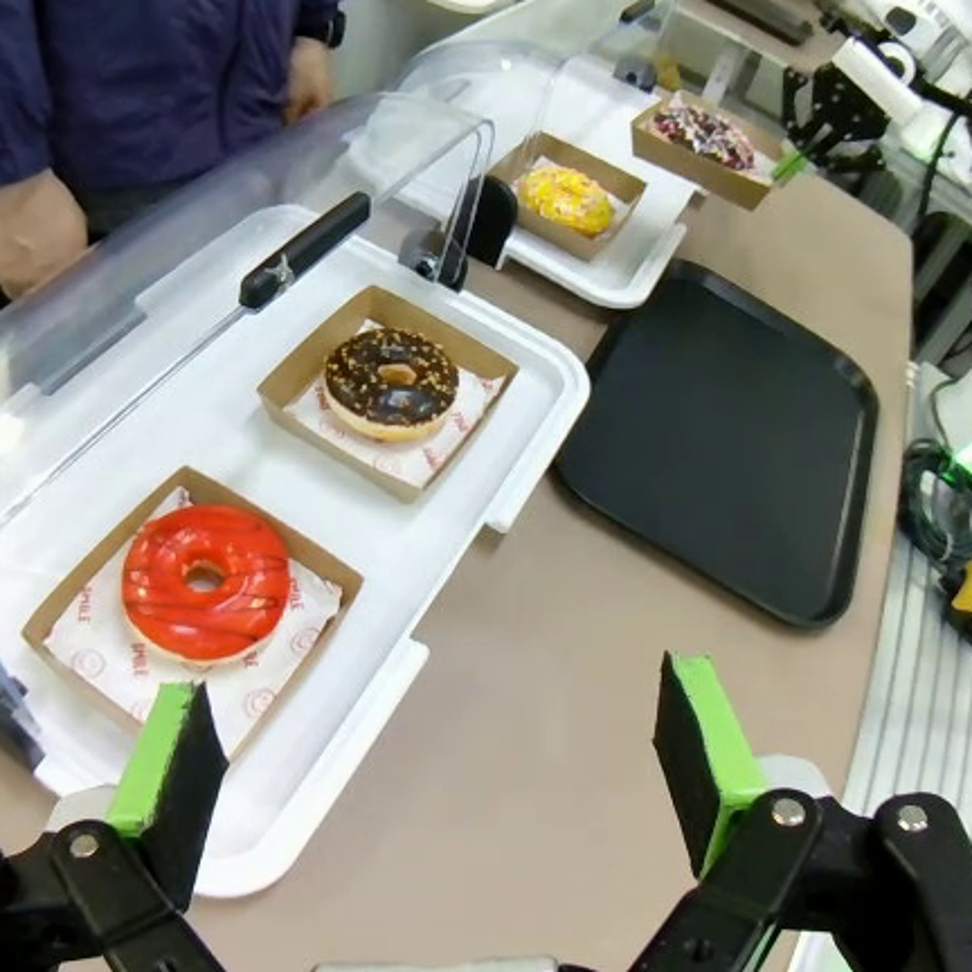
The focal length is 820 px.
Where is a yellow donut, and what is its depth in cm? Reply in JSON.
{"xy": [559, 194], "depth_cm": 74.1}
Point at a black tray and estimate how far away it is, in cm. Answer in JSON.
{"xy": [723, 433], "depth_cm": 63.6}
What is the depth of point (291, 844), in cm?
36.6
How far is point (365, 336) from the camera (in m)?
0.580
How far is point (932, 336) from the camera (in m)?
1.890
